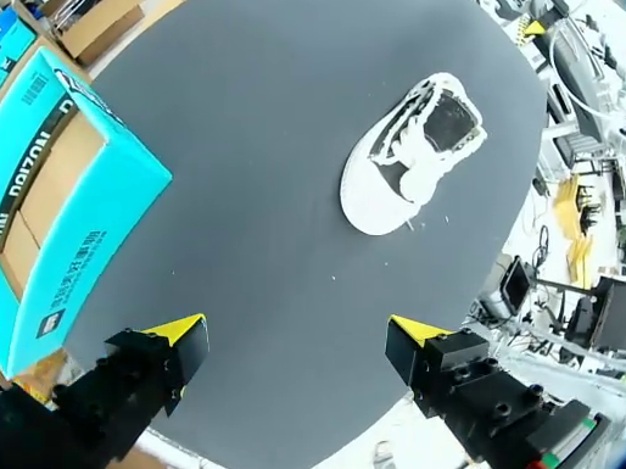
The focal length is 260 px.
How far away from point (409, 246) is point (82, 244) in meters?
0.377

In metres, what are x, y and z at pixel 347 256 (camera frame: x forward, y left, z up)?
(0.309, -0.042, -0.026)

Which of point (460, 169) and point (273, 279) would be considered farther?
point (460, 169)

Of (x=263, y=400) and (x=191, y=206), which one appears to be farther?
(x=263, y=400)

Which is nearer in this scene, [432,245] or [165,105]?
[165,105]

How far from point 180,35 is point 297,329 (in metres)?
0.446

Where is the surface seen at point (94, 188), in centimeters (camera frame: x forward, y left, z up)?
(14.1, 16.5, 3.4)

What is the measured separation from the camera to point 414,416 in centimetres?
128.9

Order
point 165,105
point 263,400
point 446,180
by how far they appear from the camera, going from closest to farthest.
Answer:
1. point 165,105
2. point 263,400
3. point 446,180

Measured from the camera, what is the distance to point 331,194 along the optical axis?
0.991 ft

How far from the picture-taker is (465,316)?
35.4 cm

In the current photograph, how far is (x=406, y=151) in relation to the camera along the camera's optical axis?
23.9cm

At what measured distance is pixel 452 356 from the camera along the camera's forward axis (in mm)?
69

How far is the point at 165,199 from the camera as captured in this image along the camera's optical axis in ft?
0.872

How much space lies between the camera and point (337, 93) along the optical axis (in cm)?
30.0

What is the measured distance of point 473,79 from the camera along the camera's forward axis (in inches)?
13.63

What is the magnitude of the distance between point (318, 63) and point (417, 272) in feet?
1.027

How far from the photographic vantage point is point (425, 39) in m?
0.326

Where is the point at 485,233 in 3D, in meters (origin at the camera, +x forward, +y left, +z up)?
(0.354, -0.283, 0.000)

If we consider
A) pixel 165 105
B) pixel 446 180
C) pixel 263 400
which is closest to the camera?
pixel 165 105

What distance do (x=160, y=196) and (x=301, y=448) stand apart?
0.432 metres

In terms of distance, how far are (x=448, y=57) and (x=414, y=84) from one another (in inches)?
5.15

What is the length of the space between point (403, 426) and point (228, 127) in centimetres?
187.5
